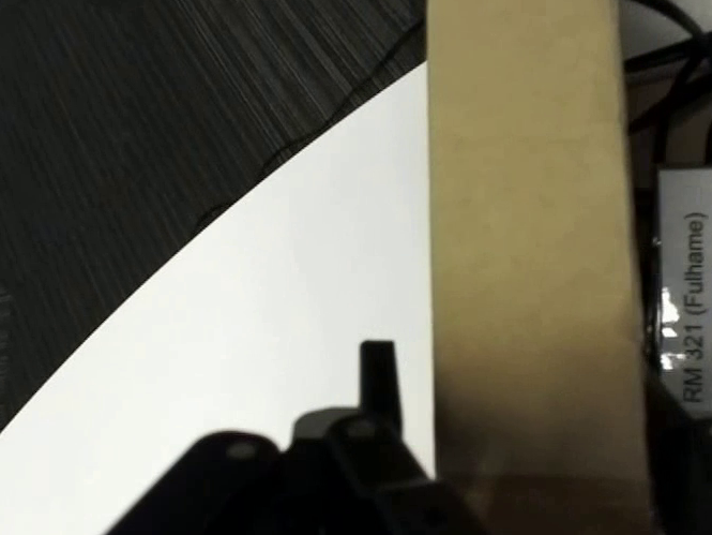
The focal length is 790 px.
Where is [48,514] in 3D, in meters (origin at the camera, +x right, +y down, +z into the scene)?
(-0.167, 0.134, 0.420)

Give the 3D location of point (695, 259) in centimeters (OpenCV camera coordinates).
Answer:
(10.6, -0.2, 24.7)

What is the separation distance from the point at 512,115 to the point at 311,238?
22.3 centimetres

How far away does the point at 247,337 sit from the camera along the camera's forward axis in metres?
0.382

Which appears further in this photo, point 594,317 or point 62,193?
point 62,193

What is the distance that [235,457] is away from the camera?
0.114 m

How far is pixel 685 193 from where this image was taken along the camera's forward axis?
0.252 meters

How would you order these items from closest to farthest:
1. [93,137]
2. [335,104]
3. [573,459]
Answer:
[573,459]
[335,104]
[93,137]

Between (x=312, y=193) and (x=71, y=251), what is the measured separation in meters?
1.399

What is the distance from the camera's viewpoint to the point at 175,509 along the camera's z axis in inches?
4.04

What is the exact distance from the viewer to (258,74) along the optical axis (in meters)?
1.505

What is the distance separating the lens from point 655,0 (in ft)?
1.002

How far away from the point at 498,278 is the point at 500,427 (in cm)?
2.9

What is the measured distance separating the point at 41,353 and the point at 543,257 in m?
1.653

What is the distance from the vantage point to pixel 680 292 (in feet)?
0.808

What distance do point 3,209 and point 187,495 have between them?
187.0 cm

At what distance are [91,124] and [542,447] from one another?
5.614 feet

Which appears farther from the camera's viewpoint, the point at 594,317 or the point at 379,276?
the point at 379,276

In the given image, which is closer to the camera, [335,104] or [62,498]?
[62,498]

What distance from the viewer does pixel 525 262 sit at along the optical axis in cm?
15.6

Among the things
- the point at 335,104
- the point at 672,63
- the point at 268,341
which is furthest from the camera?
the point at 335,104

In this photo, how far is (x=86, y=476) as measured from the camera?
41.4 cm

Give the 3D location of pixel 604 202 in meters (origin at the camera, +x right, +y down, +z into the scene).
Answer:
(0.049, -0.013, 0.157)
